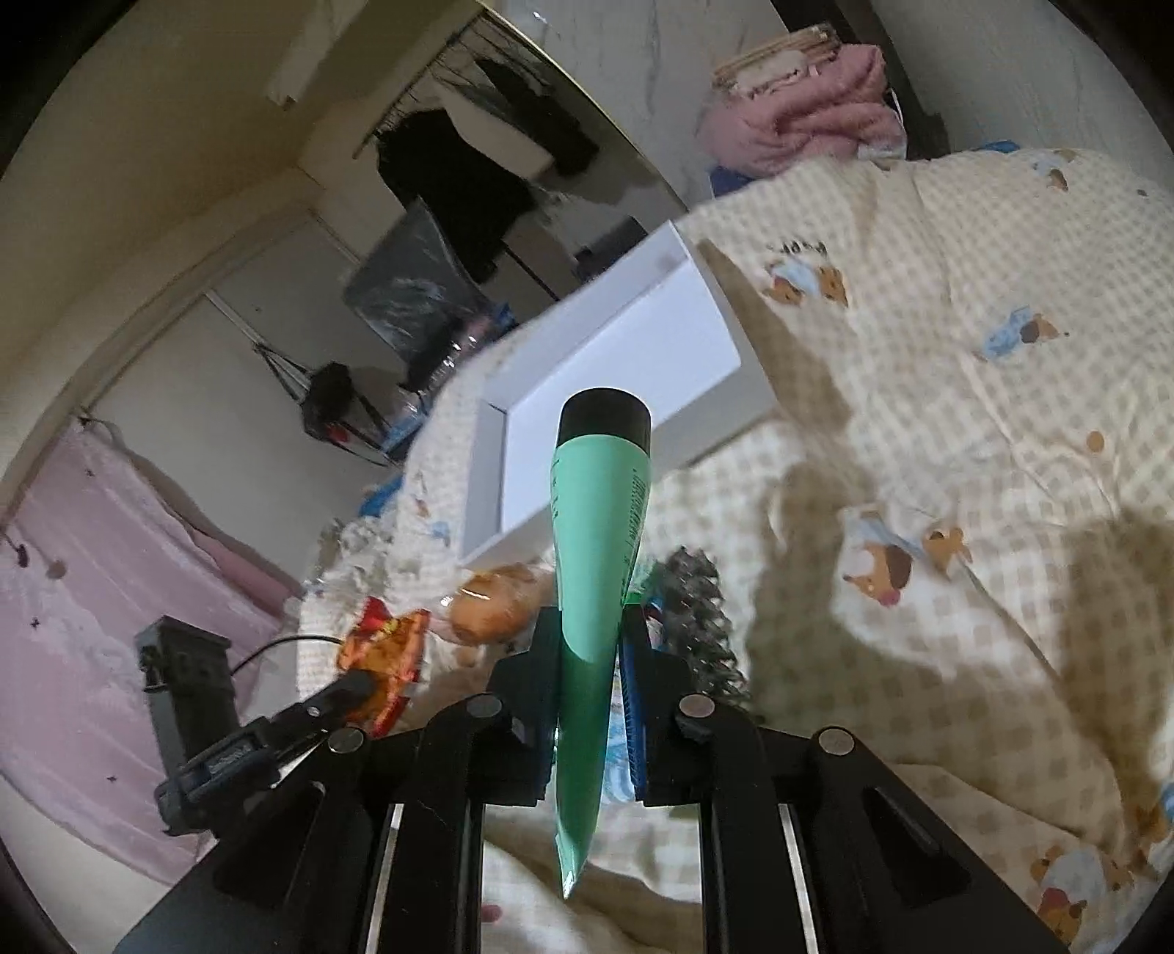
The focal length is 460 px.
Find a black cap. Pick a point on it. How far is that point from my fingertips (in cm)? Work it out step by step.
Where the fingertips would meet: pixel (595, 631), depth ≈ 12.9 cm
Black cap: pixel (613, 412), depth ≈ 12.7 cm
Forward = object depth - fingertip depth = 12.7 - 12.9 = -0.2 cm
Right of the fingertips ≈ 0.5 cm
Down from the fingertips ≈ -6.3 cm
Total distance = sqrt(forward^2 + right^2 + down^2) = sqrt((-0.2)^2 + 0.5^2 + (-6.3)^2) = 6.3 cm
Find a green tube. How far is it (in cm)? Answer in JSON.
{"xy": [601, 468], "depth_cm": 11.9}
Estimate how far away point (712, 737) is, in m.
0.064
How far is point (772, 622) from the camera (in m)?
0.161
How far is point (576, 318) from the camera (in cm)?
36.9
